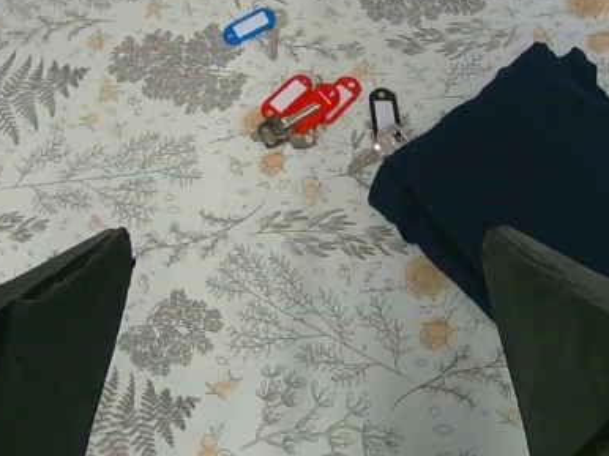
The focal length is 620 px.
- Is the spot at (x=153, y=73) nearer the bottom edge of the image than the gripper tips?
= no
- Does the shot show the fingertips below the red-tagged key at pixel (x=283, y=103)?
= yes
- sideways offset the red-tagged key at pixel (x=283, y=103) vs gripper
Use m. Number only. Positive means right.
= -0.023
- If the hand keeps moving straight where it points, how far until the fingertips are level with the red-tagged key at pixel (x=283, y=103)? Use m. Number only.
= 0.272
